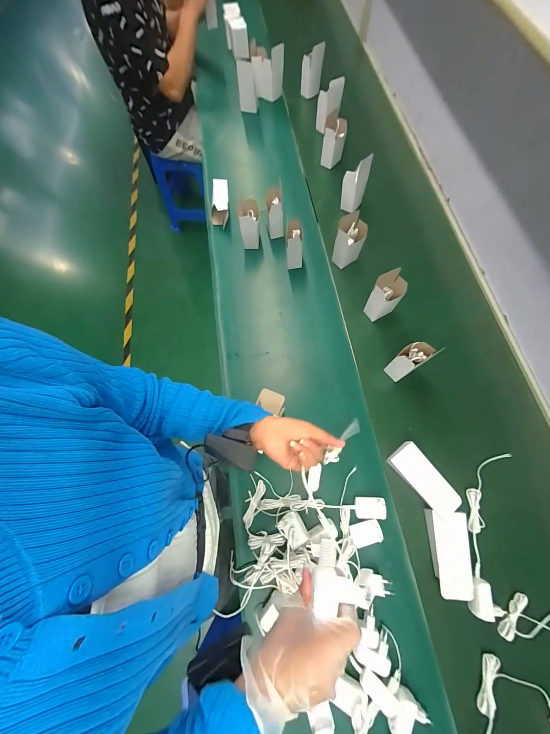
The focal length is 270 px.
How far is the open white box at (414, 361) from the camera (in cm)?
63.4
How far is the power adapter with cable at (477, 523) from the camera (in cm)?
54.5
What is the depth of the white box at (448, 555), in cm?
52.5
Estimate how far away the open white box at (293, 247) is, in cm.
75.1
